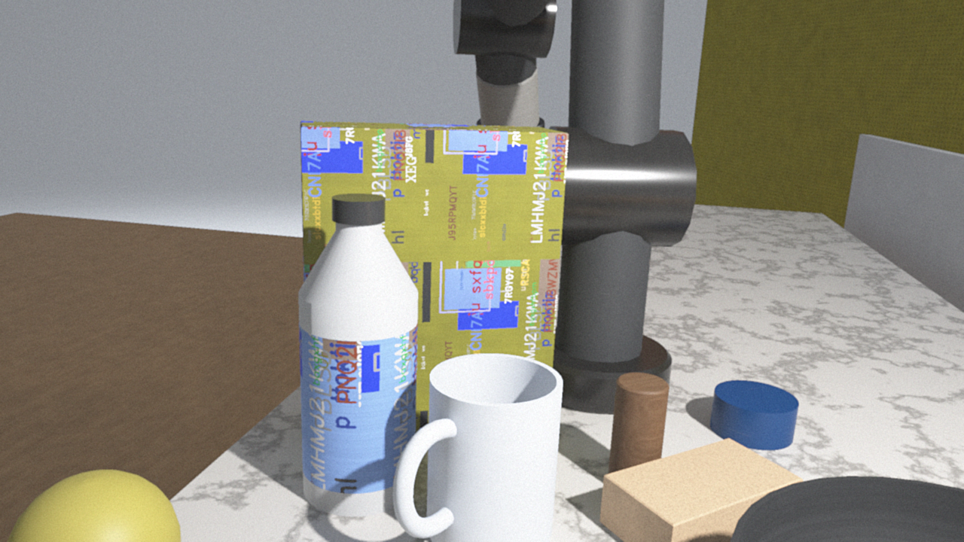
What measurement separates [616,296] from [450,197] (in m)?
0.166

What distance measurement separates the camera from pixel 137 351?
9.717 feet

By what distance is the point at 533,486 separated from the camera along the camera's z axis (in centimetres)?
38.4

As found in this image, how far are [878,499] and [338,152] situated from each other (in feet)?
1.153

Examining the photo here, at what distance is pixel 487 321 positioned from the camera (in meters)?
0.515

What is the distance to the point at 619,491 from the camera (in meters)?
0.411

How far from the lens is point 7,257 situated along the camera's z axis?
168.52 inches

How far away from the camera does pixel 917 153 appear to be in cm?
120.8

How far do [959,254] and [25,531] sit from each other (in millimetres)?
1127

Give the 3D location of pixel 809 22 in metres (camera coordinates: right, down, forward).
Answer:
(1.741, -1.317, 3.886)

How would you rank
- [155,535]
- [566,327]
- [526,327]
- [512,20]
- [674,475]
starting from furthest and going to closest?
[512,20] > [566,327] > [526,327] > [674,475] > [155,535]

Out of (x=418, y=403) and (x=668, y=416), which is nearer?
(x=418, y=403)

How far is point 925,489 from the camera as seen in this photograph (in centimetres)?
34.1

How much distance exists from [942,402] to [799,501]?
1.232 feet

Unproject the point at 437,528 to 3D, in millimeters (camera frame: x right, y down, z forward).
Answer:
(-23, 134, 380)

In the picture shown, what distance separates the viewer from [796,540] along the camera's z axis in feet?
1.100

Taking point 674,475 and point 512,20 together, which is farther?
point 512,20

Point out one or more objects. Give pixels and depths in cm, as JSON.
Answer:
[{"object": "box", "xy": [689, 494], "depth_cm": 40.5}]
